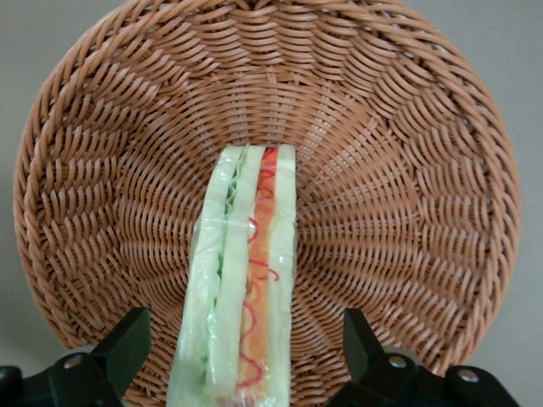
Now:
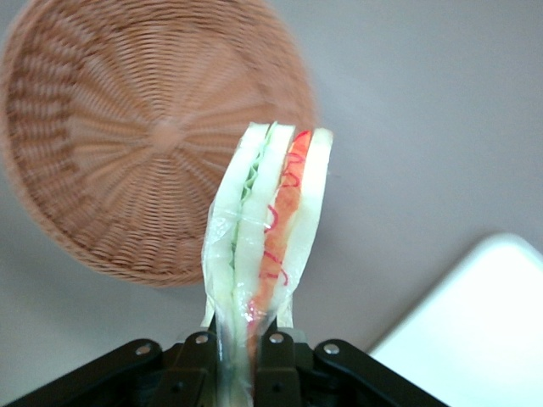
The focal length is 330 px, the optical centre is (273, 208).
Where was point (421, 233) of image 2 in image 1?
out of view
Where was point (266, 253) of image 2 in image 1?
moved
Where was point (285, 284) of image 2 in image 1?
moved
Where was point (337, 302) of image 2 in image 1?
out of view
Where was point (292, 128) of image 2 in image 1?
moved
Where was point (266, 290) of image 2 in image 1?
moved
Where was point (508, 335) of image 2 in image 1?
out of view
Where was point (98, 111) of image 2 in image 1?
[157, 194]
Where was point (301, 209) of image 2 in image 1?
moved
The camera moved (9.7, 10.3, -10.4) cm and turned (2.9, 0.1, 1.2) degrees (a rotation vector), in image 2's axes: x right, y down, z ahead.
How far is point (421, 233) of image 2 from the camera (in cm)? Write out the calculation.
Same point in image 1: out of view, so can't triangulate
Depth by eye ≈ 35.2 cm
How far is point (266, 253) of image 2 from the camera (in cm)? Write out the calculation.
Same point in image 1: it moved, so can't triangulate
Depth by eye ≈ 13.4 cm
